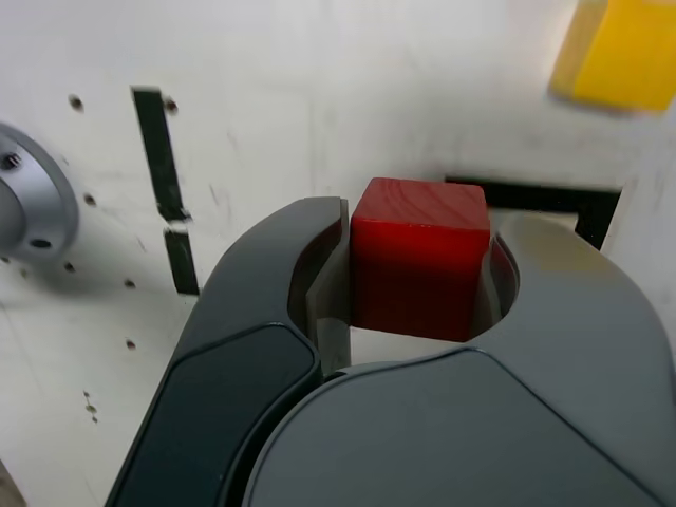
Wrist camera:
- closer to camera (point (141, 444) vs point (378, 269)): point (141, 444)
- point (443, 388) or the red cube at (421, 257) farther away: the red cube at (421, 257)
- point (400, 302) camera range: 11.6 cm
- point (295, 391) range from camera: 6.5 cm
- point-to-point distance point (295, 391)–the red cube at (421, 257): 5.7 cm
